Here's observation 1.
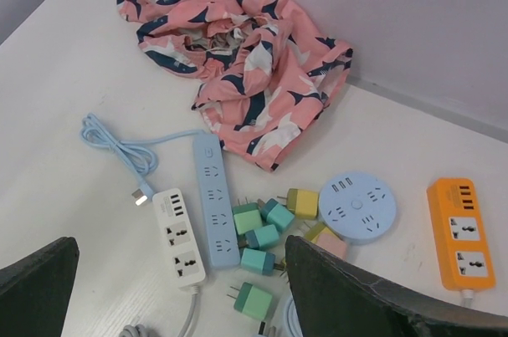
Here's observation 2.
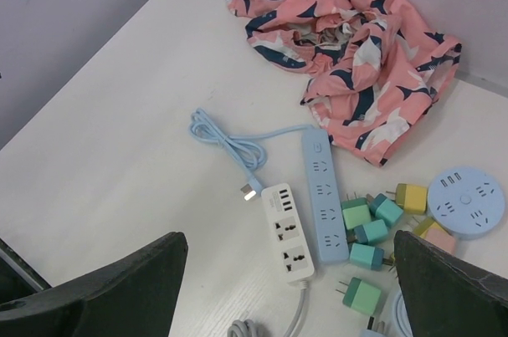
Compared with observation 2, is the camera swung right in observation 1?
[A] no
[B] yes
B
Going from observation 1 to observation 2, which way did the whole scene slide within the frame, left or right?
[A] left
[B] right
B
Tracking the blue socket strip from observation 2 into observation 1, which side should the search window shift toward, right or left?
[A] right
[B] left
B
